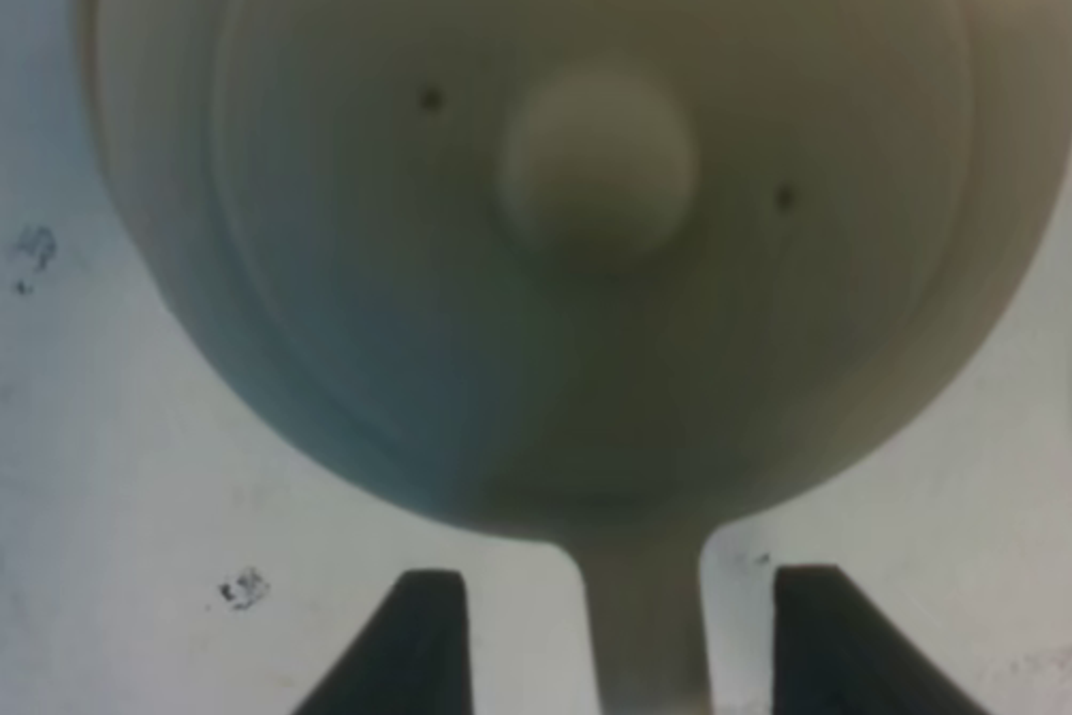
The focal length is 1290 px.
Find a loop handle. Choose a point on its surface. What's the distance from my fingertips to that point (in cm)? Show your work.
Where the fingertips would meet: pixel (611, 601), depth ≈ 12.4 cm
Loop handle: pixel (645, 673), depth ≈ 12.0 cm
Ahead = object depth − fingertip depth = 12.0 − 12.4 = -0.4 cm
Right of the fingertips ≈ 0.3 cm
Down from the fingertips ≈ 0.6 cm
Distance = √(ahead² + right² + down²) = √((-0.4)² + 0.3² + 0.6²) = 0.8 cm
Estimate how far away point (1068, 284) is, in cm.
17.7
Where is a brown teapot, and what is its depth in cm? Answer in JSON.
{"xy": [596, 171], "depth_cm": 9.4}
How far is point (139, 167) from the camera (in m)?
0.109
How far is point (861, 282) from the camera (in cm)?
10.2
